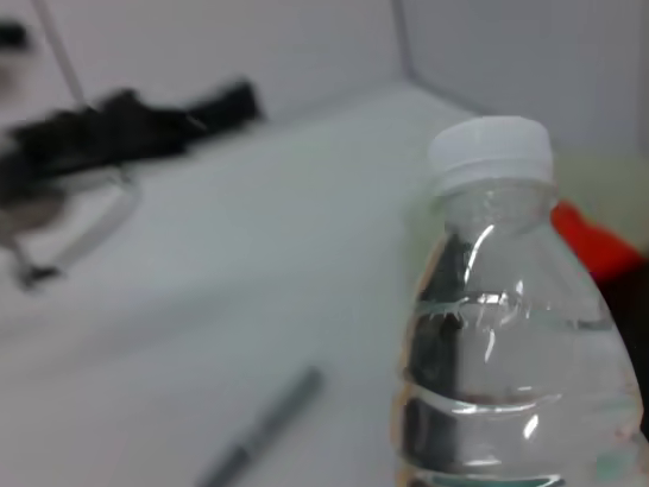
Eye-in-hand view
**Question:** what's the real distance pixel [346, 473] to pixel [232, 441]
No need to be exact.
**Answer:** ~0.08 m

**Question:** what's the real distance pixel [139, 1] to pixel [336, 172]
No need to be exact.
**Answer:** ~0.28 m

**Question:** what's the real distance pixel [559, 59] to pixel [212, 422]
No need to be exact.
**Answer:** ~0.46 m

**Question:** What's the distance from my viewpoint to pixel [559, 59]? No need to be exact.
**Answer:** ~0.68 m

